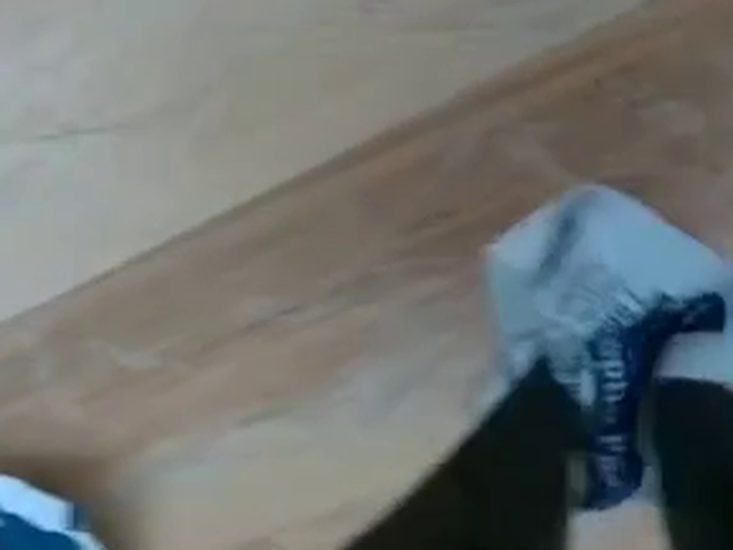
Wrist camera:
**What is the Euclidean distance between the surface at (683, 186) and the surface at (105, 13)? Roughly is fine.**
Around 7 cm

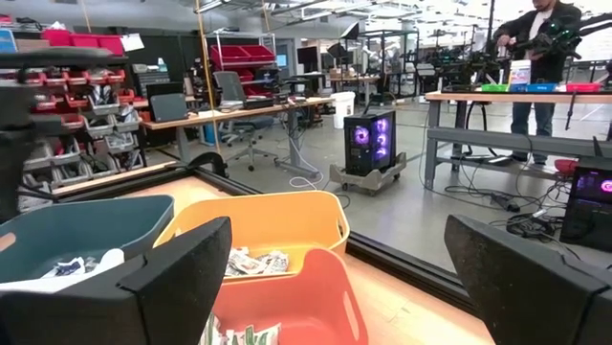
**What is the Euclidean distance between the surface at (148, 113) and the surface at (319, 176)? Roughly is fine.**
Around 144 cm

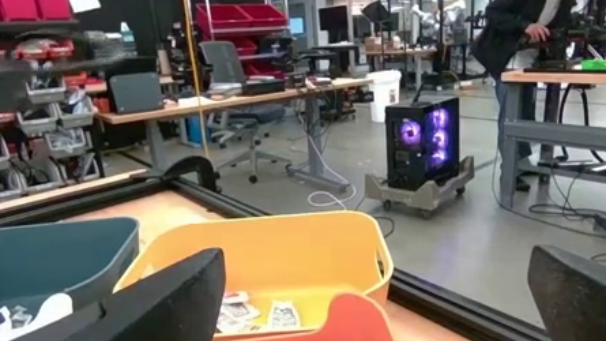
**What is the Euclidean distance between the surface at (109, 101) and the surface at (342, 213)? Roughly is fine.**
Around 193 cm

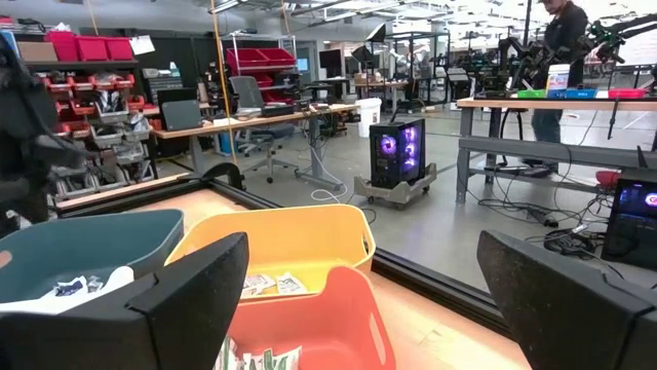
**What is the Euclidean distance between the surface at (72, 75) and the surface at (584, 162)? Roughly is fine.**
Around 275 cm

